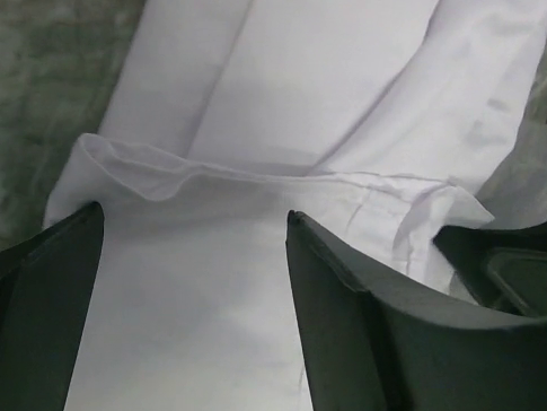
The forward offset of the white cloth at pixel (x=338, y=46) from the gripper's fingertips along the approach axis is 7.2 cm.
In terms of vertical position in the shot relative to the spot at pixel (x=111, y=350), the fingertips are further up.
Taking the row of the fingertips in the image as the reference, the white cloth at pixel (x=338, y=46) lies above it.
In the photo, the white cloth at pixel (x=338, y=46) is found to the right of the gripper.
